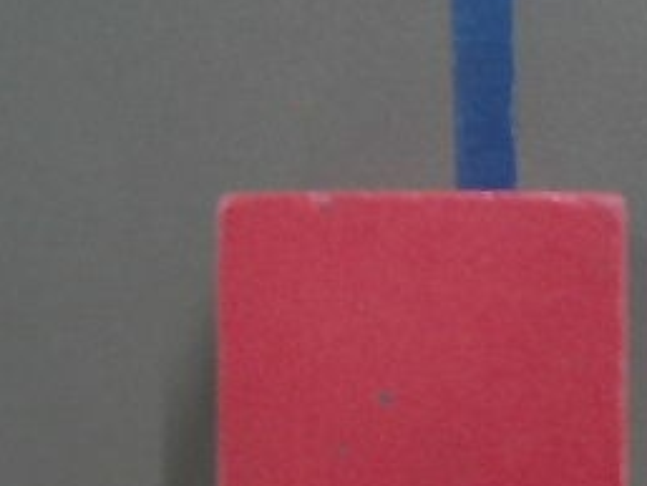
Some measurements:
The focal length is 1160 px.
Need to know the nearer one: point (258, 200) or point (96, 49).
point (258, 200)
Need depth of point (645, 464) from the camera. No need to be exact.
19 centimeters
What depth does the camera see point (472, 23) at? No need to be exact.
19 centimeters
